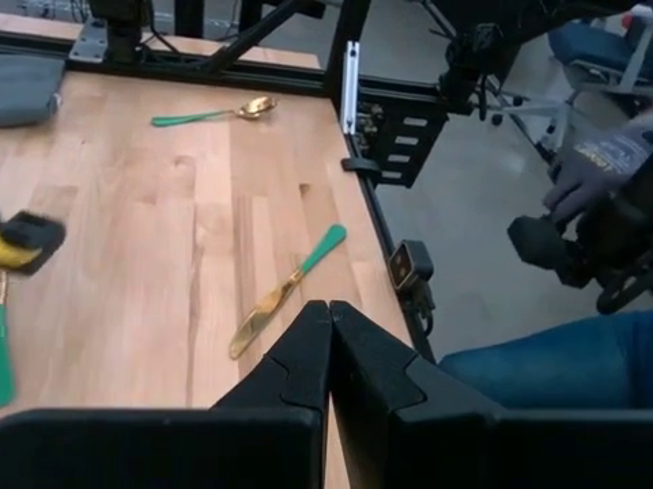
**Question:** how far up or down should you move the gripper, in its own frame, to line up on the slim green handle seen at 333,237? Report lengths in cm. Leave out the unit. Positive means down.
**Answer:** 11.7

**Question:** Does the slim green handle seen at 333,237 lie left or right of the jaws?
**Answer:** right

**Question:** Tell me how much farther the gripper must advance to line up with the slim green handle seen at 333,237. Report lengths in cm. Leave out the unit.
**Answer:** 42.4

